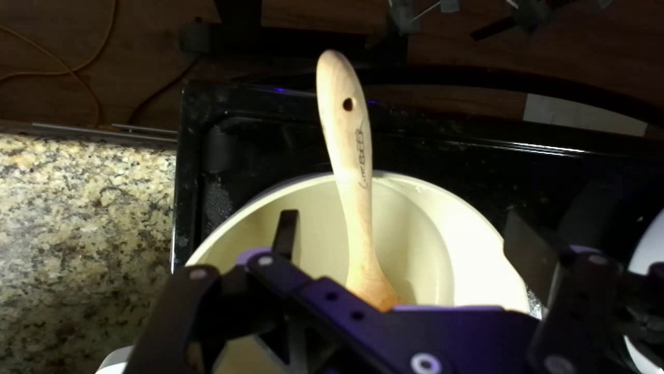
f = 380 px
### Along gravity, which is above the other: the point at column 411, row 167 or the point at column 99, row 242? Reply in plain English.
It's the point at column 411, row 167.

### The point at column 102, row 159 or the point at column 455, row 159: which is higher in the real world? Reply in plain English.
It's the point at column 455, row 159.

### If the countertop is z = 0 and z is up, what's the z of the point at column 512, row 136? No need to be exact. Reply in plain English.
Its height is 7 cm.

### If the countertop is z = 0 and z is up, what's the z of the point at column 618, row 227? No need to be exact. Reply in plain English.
Its height is 7 cm.

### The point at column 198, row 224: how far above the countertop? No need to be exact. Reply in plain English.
It's 6 cm up.

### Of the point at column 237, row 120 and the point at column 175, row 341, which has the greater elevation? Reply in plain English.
The point at column 175, row 341 is higher.

